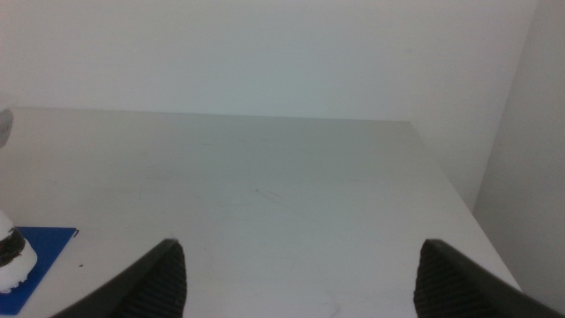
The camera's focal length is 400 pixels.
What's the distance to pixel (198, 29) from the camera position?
approx. 59.2 centimeters
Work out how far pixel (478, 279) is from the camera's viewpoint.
approx. 8.9 centimeters
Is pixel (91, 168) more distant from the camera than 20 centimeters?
yes
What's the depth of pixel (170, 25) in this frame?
approx. 58.8 centimeters
